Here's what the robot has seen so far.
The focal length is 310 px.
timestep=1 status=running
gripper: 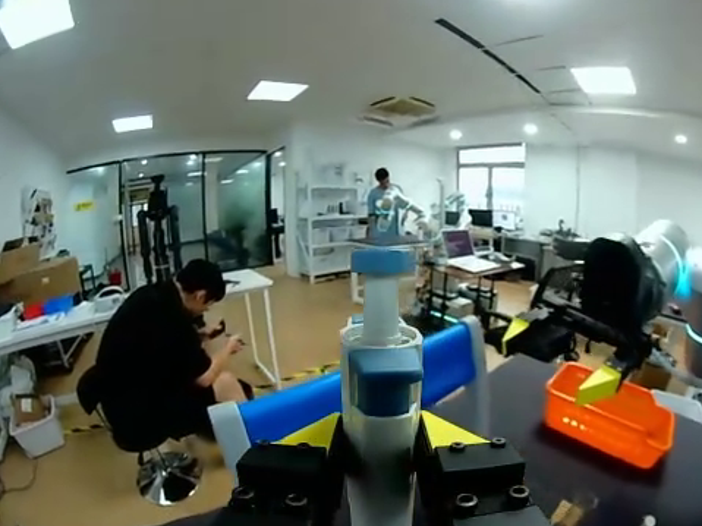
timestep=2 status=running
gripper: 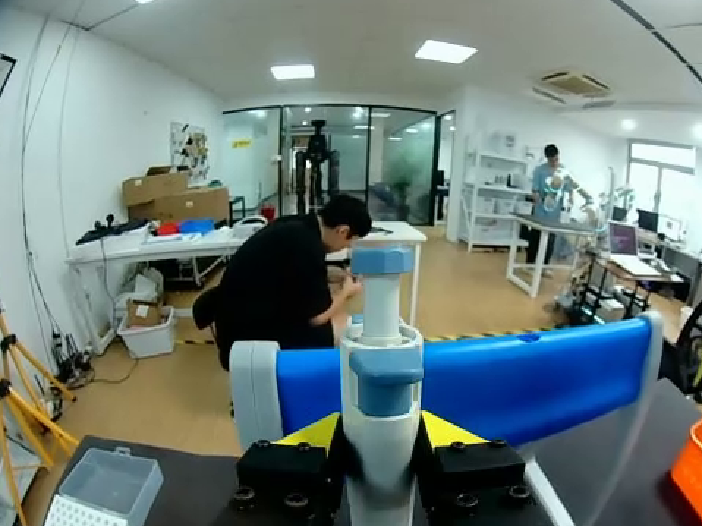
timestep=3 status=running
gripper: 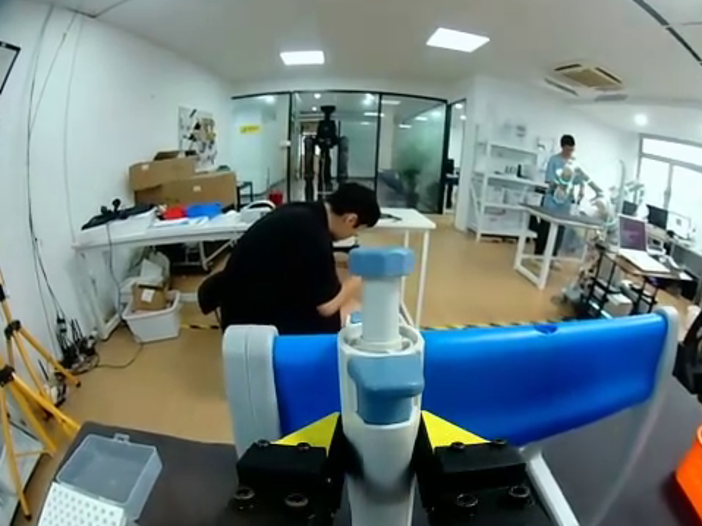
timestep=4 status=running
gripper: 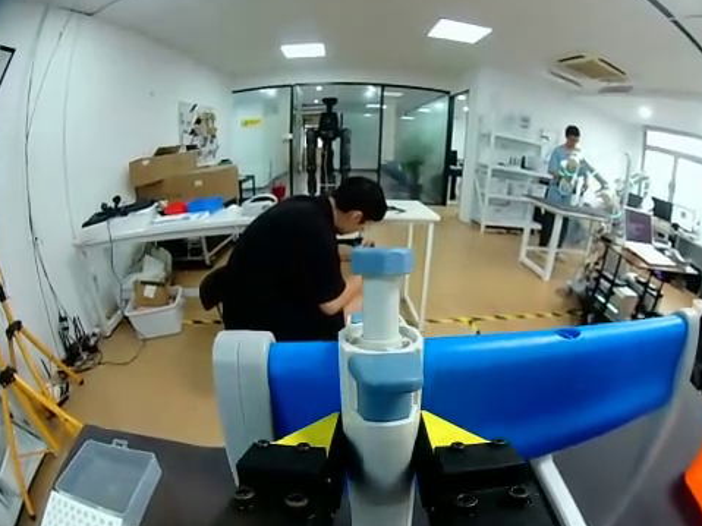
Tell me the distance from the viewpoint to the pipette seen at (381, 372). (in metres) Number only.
0.08
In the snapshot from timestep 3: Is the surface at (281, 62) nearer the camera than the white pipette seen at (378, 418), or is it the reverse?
white pipette seen at (378, 418)
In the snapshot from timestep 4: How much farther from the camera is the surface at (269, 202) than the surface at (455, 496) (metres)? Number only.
1.56
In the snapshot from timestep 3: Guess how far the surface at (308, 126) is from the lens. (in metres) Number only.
5.30
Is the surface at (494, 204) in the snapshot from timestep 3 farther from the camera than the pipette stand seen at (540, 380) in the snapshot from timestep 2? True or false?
True
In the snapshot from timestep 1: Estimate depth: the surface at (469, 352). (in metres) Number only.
0.33
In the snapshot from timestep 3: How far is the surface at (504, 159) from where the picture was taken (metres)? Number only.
4.03
